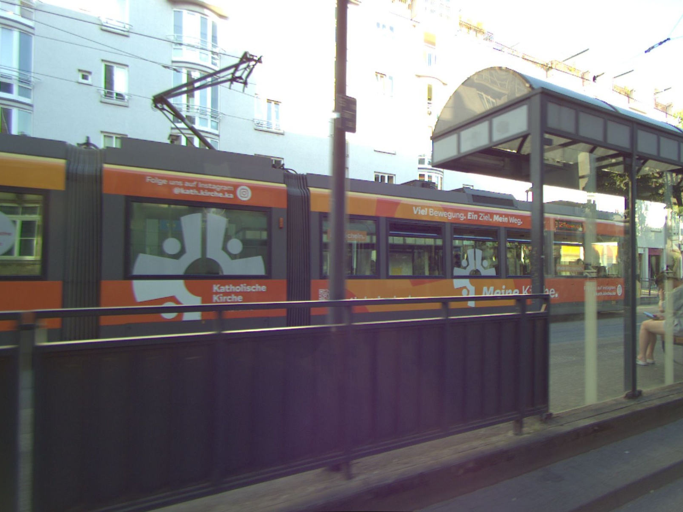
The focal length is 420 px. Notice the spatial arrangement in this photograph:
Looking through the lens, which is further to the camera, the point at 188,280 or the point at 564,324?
the point at 564,324

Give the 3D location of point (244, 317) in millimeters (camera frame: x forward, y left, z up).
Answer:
(7545, 1693, -1045)

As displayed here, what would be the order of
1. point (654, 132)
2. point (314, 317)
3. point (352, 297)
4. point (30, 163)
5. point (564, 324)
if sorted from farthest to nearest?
point (564, 324) > point (314, 317) > point (30, 163) > point (654, 132) > point (352, 297)

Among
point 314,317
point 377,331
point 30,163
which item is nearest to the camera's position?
point 30,163

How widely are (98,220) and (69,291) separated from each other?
1.09 m

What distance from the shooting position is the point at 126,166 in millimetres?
6827

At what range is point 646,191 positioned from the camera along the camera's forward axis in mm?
6142

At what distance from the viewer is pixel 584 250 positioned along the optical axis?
3.49m

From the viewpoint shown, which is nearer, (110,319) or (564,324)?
(110,319)

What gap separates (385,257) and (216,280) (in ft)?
11.5

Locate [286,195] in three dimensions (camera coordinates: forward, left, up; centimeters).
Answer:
(804, 102, 111)

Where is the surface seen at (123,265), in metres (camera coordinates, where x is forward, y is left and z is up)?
(6.76, 3.37, -0.15)

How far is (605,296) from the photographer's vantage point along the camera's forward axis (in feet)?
40.6

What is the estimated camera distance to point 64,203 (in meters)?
6.54

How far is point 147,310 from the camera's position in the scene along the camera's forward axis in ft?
22.5

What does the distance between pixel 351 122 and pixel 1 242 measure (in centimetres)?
601

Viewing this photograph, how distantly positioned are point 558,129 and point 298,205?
5.44m

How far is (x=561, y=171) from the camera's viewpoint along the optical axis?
214 inches

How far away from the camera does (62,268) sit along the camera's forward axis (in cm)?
649

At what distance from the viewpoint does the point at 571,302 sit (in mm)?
11587

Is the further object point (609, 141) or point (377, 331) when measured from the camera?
point (377, 331)

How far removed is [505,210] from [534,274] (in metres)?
8.06

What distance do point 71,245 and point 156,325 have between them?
1.67 metres
